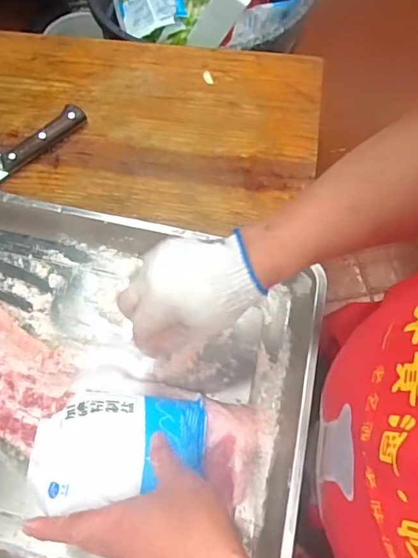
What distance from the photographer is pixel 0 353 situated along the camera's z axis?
557mm

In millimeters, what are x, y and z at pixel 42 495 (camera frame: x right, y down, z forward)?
(-140, 181, 432)

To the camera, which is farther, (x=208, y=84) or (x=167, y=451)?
(x=208, y=84)

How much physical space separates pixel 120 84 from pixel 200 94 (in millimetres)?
147

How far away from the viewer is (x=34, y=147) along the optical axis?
788mm

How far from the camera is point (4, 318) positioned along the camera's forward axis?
1.964ft

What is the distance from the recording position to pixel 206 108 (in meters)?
0.823

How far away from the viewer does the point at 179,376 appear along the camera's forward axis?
57.8 centimetres

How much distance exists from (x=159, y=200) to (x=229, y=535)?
499 millimetres

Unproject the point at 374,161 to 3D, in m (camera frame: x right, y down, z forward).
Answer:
(0.135, -0.097, 0.421)

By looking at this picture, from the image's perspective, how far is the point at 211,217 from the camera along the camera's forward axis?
0.746m

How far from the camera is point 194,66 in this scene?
0.870 meters

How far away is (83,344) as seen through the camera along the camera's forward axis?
1.959ft

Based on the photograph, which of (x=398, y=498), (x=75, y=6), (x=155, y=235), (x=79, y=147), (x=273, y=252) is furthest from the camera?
(x=75, y=6)

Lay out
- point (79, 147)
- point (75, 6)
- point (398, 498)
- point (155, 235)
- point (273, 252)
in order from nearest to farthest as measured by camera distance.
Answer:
point (398, 498)
point (273, 252)
point (155, 235)
point (79, 147)
point (75, 6)

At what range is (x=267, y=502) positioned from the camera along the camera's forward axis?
0.537 metres

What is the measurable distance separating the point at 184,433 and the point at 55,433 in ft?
0.396

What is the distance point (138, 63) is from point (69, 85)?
129mm

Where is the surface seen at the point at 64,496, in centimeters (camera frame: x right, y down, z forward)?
(-12.1, 17.9, 42.8)

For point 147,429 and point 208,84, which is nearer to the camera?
point 147,429

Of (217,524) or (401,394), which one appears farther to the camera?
(217,524)

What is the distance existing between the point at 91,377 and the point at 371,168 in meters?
0.352

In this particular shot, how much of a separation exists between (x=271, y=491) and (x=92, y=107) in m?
0.647
